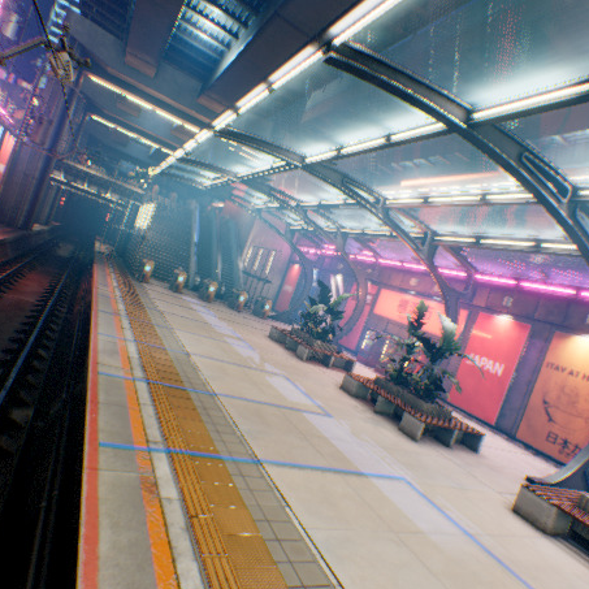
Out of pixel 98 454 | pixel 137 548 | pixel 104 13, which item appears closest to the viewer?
pixel 137 548

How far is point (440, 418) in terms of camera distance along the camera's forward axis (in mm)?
12031

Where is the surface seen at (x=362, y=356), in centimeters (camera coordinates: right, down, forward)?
(386, 356, 2339)

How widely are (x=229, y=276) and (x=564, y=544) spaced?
30282 millimetres

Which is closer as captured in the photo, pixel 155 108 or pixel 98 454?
pixel 98 454

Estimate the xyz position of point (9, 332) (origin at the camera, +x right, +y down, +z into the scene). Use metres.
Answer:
(-8.24, 1.11, 12.29)

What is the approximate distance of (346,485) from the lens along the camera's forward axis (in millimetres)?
6773

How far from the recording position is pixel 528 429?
15179 millimetres

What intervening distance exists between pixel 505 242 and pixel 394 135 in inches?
257

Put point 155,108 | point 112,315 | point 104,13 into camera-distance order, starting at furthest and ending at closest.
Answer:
point 155,108 > point 104,13 > point 112,315

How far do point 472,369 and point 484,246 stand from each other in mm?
6203

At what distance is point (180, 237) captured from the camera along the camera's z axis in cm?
3465

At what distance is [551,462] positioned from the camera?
14.2 meters

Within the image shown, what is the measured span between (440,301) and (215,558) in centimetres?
1899

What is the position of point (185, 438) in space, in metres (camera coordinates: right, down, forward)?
(-1.69, 2.26, 6.50)

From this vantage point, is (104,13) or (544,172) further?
(104,13)

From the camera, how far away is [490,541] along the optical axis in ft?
21.5

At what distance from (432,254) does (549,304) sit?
4879 mm

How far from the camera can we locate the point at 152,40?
2577cm

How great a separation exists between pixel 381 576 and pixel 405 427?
22.9 ft

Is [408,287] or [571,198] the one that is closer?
[571,198]

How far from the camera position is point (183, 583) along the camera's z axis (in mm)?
3685

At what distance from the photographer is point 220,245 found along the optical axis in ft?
117
